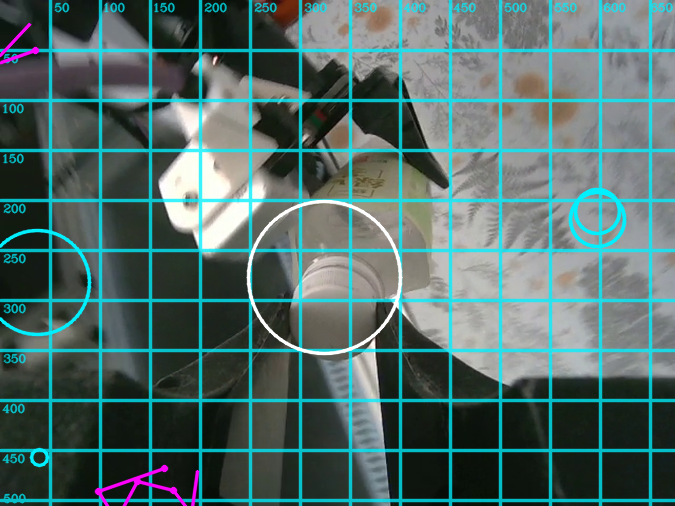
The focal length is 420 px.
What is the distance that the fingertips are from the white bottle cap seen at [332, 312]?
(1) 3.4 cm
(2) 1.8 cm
(2)
